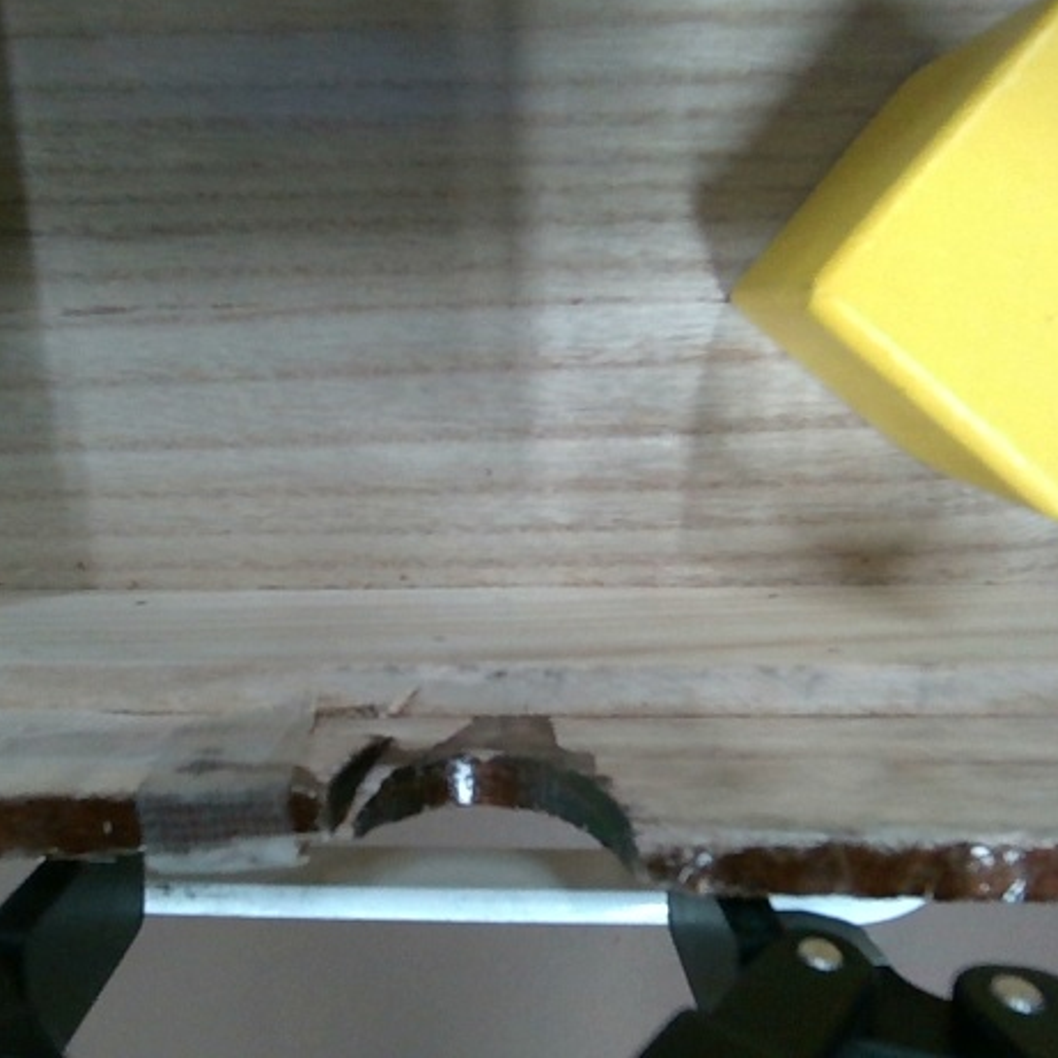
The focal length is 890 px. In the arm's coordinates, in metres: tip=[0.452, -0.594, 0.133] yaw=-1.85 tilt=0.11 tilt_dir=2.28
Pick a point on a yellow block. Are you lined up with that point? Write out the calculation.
Yellow block: at (978, 278)
Going straight down, the gripper lands at: (412, 833)
Offset right in the image ≈ 0.082 m
Offset up in the image ≈ 0.099 m
Image right, in the arm's axes = (cos(yaw), sin(yaw)) = (cos(-1.85), sin(-1.85)) = (-0.276, -0.961)
Image up, in the arm's axes = (-sin(yaw), cos(yaw)) = (0.961, -0.276)
Move = offset right · image right + offset up · image up = 0.082 · (-0.276, -0.961) + 0.099 · (0.961, -0.276) = (0.073, -0.106) m
New position = tip + move = (0.452, -0.594) + (0.073, -0.106) = (0.525, -0.700) m
Distance to move = √(0.073² + (-0.106)²) = 0.129 m
Lined up (within 0.02 m)? 0.129 ≥ 0.02, so no
